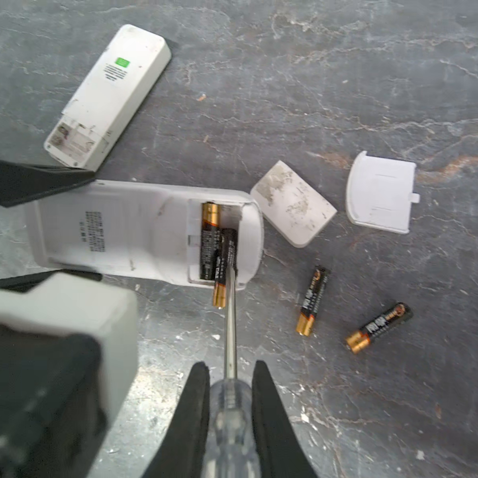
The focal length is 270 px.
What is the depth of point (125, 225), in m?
0.16
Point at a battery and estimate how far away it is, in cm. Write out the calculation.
Position in the image: (398, 312)
Opposite edges: (349, 346), (408, 307)
Size in the image = sqrt((408 - 349)**2 + (346 - 307)**2) = 71 px
Physical size ~ 4.3 cm
Depth = focal length * physical size / size in the image = 270 * 4.3 / 71 = 16.4 cm
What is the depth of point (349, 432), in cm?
16.1
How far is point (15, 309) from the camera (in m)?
0.06
